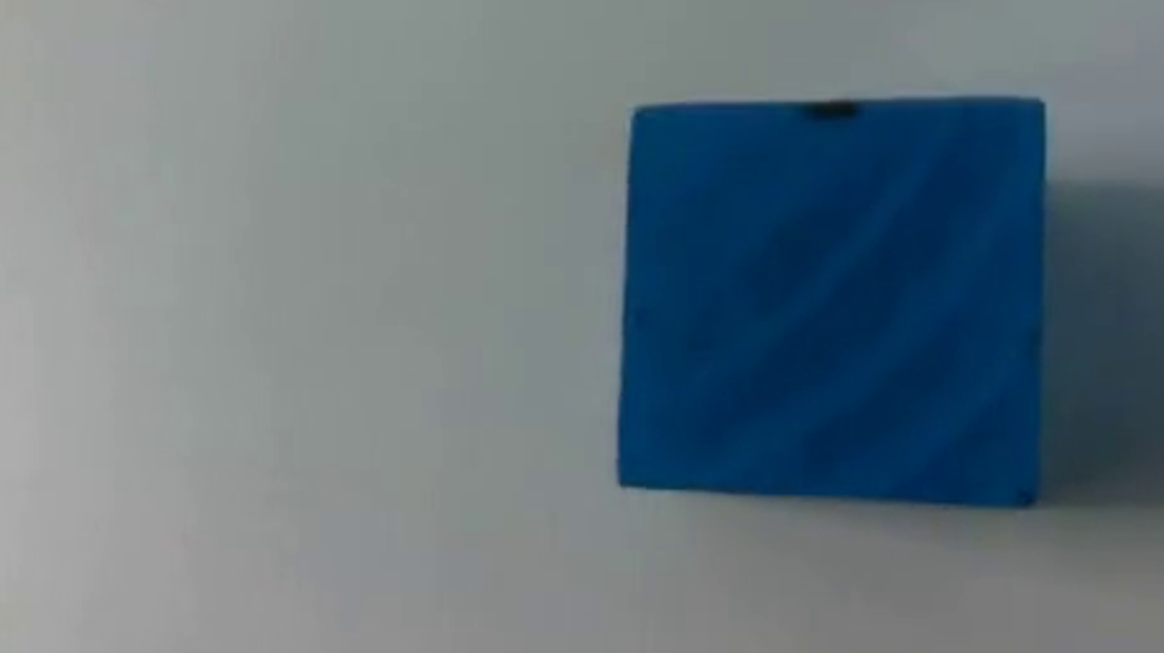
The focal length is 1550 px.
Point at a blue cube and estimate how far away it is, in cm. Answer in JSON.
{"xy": [833, 302], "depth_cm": 18.7}
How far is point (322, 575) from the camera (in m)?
0.258
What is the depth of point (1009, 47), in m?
0.239
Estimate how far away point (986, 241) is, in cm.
18.3
